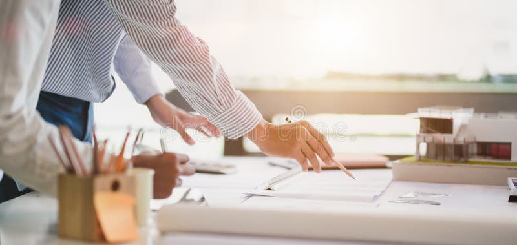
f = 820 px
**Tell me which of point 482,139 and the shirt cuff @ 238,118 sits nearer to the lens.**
The shirt cuff @ 238,118.

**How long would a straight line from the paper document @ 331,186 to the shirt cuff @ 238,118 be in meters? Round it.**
~0.2 m.

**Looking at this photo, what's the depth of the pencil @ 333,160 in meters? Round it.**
~1.5 m.

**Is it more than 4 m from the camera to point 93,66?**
No.

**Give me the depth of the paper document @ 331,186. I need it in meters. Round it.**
~1.6 m.

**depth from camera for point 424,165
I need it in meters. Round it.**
~1.7 m.

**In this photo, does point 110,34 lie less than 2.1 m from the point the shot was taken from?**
Yes.

